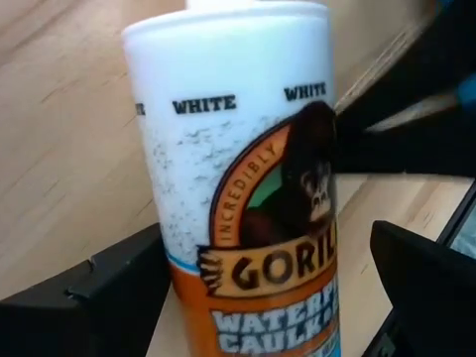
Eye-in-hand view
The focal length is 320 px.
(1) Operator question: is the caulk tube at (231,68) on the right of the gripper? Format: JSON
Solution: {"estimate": false}
